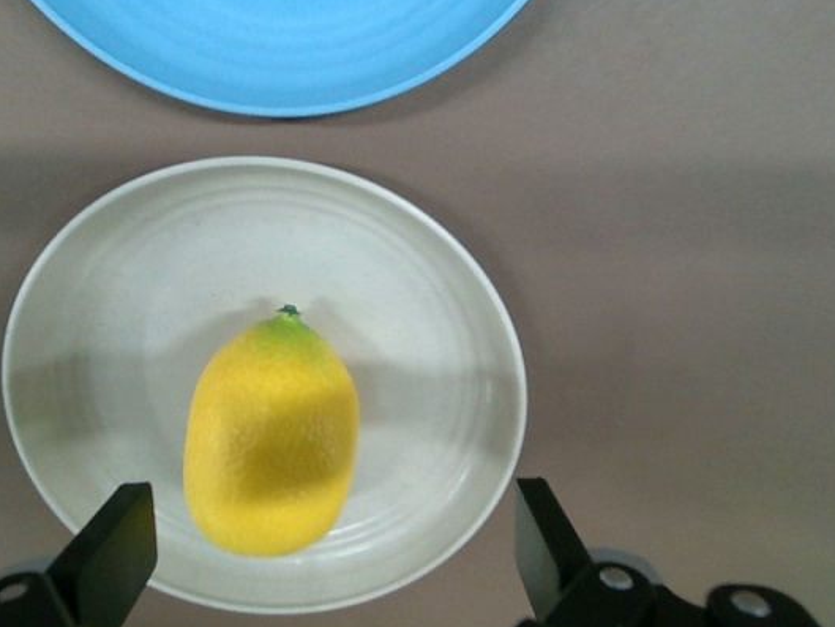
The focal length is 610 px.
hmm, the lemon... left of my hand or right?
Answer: left
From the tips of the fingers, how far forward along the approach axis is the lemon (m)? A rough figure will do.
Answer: 0.03
